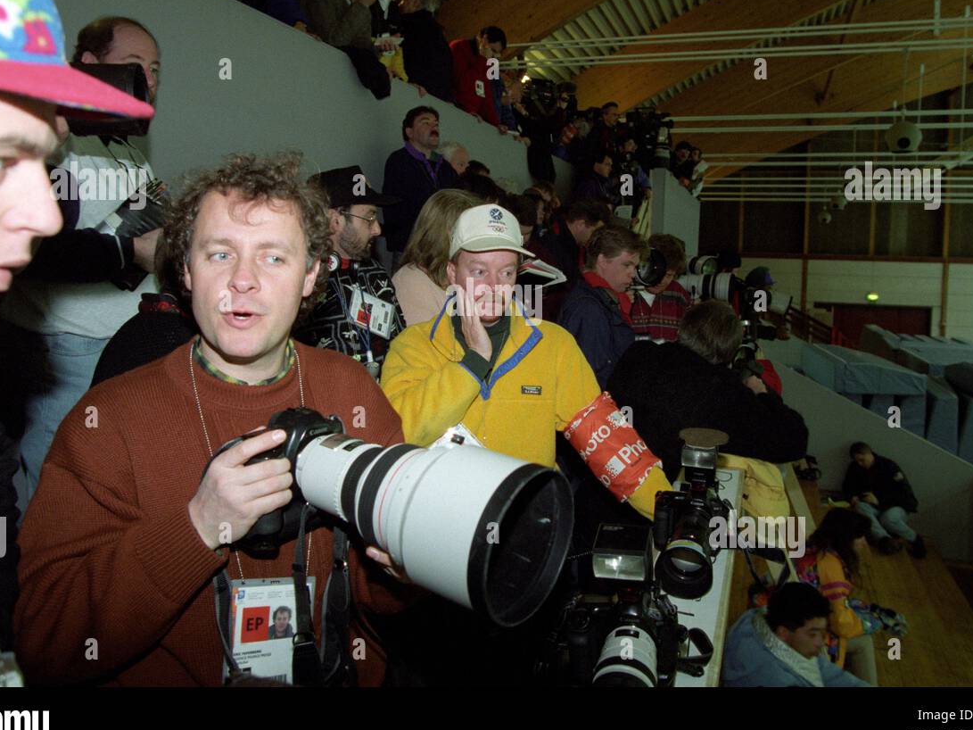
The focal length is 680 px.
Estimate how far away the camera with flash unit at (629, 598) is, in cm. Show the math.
Edges: (543, 649), (715, 649)
Real size: about 29.1 cm
Apparent size = 715 - 543 = 172 px
Distance = focal length * real size / apparent size = 680 * 29.1 / 172 = 115.0 cm
